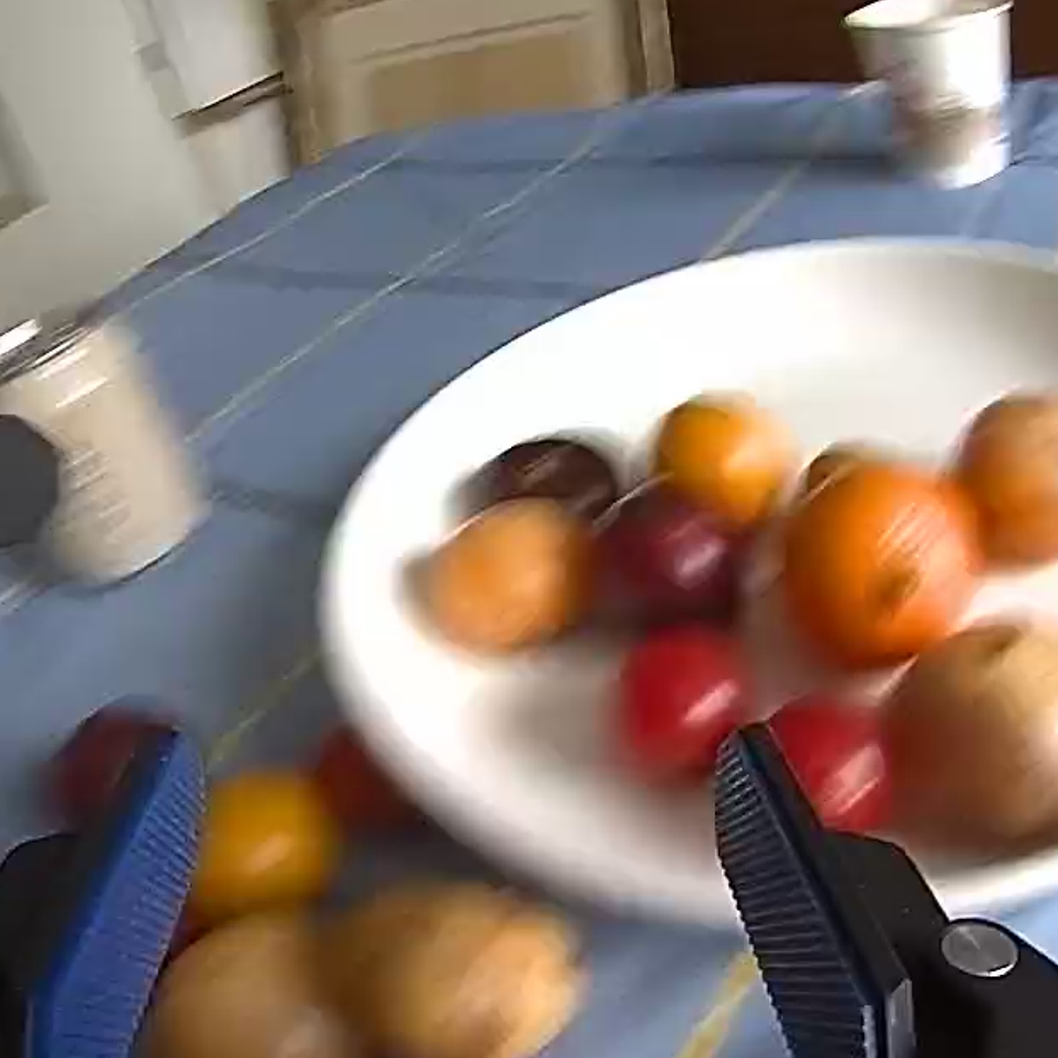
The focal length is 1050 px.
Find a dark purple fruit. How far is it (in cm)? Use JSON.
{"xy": [669, 557], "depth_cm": 23.1}
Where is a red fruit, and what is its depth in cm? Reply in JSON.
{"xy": [678, 681], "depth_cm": 20.2}
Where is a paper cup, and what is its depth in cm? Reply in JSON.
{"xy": [943, 45], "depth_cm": 41.0}
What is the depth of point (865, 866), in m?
0.086
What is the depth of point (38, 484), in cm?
14.8
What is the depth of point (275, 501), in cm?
38.1
